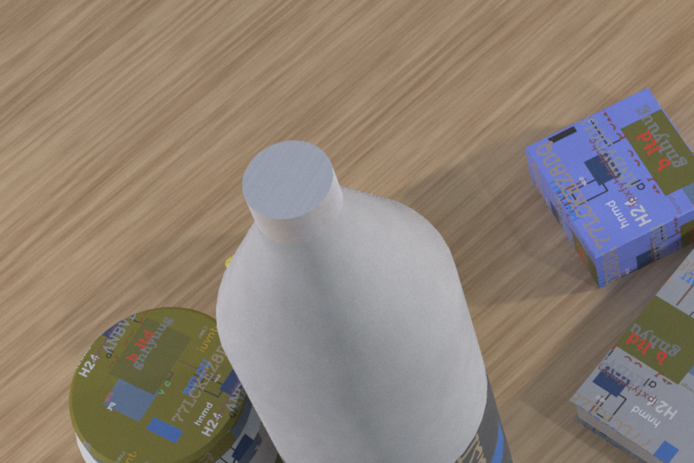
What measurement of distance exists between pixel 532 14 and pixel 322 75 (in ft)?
0.384

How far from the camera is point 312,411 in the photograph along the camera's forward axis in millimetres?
660

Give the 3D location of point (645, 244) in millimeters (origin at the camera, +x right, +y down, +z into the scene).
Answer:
(142, 6, 910)

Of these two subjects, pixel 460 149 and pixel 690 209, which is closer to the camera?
pixel 690 209

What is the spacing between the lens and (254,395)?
0.678 metres

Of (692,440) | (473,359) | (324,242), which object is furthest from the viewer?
(692,440)

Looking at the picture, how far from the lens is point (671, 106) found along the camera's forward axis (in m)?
0.971

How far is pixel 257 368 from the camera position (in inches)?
26.02

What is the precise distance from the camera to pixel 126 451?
0.783 meters

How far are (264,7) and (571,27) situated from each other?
0.172 m

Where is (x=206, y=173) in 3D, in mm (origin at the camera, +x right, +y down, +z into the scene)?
(-74, -30, 1006)

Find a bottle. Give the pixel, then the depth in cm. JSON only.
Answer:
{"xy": [352, 324], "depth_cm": 64.0}

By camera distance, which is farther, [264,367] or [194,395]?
[194,395]

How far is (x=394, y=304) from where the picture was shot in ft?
2.118

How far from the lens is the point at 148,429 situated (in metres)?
0.787

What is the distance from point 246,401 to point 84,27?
0.355 meters

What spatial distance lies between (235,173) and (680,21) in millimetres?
246

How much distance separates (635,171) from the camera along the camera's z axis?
3.018ft
